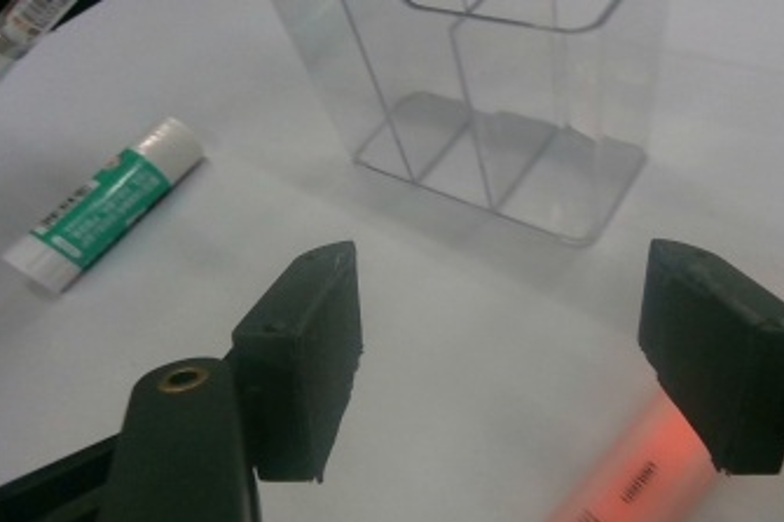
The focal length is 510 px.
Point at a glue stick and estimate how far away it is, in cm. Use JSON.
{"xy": [99, 214], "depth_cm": 23.1}
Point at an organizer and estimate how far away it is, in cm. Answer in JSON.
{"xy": [485, 92], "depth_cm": 15.5}
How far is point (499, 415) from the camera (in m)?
0.16
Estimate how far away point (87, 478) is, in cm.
6.2
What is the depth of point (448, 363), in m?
0.17
